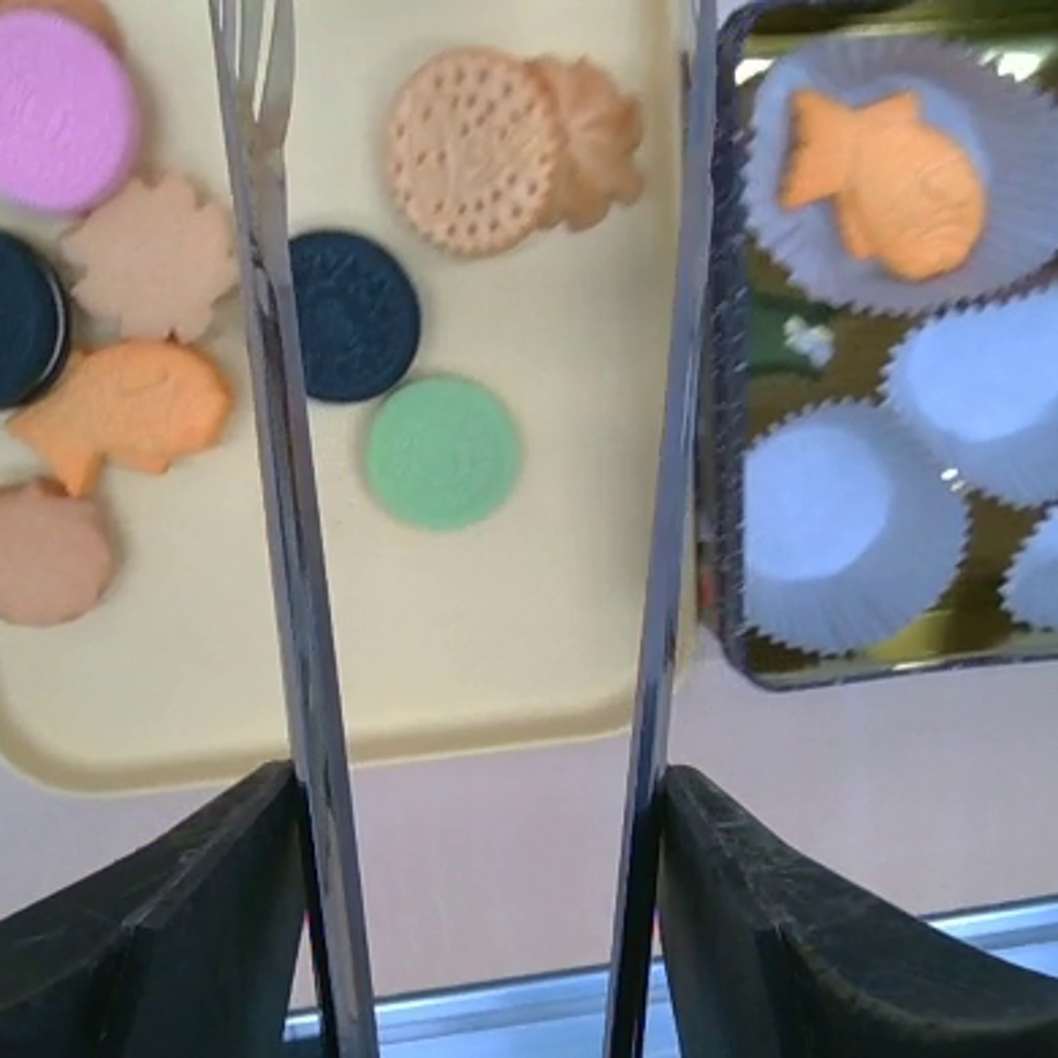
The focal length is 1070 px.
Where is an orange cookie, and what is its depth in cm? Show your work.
Pixel: (476, 142)
Opposite edges: (386, 153), (560, 153)
Span in the image = 560 - 386 = 174 px
Real span ≈ 4.6 cm
Depth = focal length * real span / span in the image = 1070 * 4.6 / 174 = 28.3 cm
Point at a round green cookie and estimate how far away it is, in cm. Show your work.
Pixel: (446, 448)
Opposite edges: (367, 454), (519, 454)
Span in the image = 519 - 367 = 152 px
Real span ≈ 4.3 cm
Depth = focal length * real span / span in the image = 1070 * 4.3 / 152 = 30.3 cm
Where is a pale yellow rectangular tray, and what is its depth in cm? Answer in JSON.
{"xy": [489, 636], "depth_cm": 33.2}
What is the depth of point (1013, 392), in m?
0.299
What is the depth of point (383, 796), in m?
0.352
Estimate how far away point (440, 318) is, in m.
0.296
